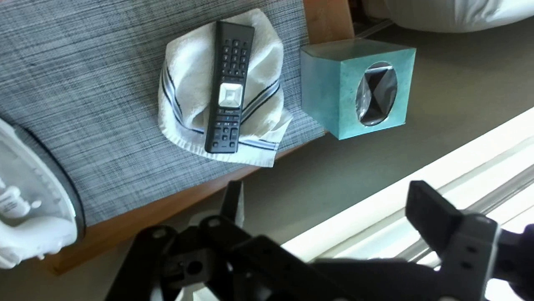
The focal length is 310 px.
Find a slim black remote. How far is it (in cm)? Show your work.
Pixel: (234, 34)
Edge pixels: (217, 153), (235, 23)
Apparent size = √((235 − 217)² + (153 − 23)²) = 131 px
Real size ≈ 18.8 cm
Distance = focal length × real size ÷ apparent size = 310 × 18.8 ÷ 131 = 44.5 cm
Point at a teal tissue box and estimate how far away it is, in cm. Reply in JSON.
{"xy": [356, 70], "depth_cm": 39.2}
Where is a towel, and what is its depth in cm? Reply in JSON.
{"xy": [184, 94], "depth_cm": 44.7}
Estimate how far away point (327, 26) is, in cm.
49.2
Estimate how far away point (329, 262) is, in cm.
9.5
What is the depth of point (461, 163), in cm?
56.0
